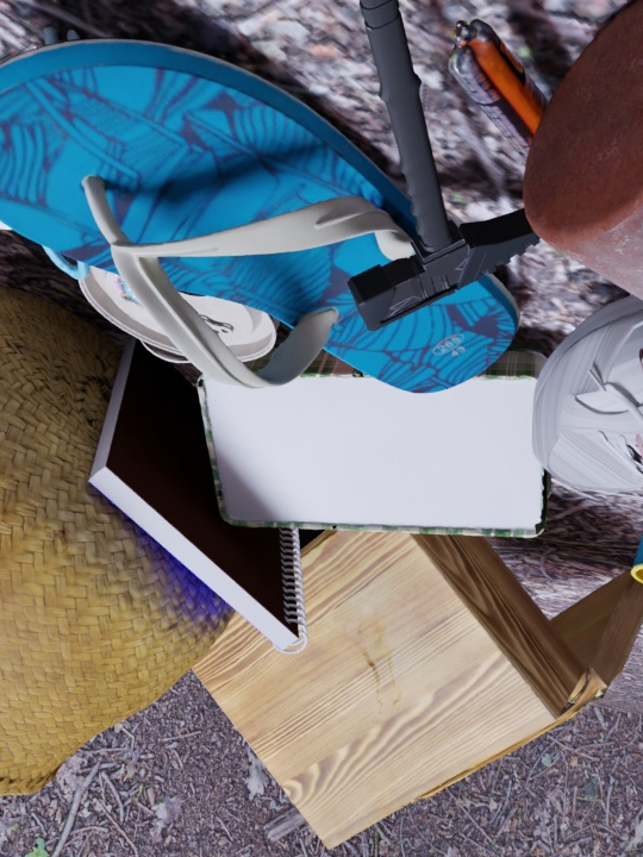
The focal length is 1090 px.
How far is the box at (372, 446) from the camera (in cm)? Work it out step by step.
Edges: (209, 453), (533, 446)
Real size ~ 19.3 cm
Size in the image = sqrt((533 - 209)**2 + (453 - 446)**2) = 324 px
Depth = focal length * real size / size in the image = 1090 * 19.3 / 324 = 64.9 cm
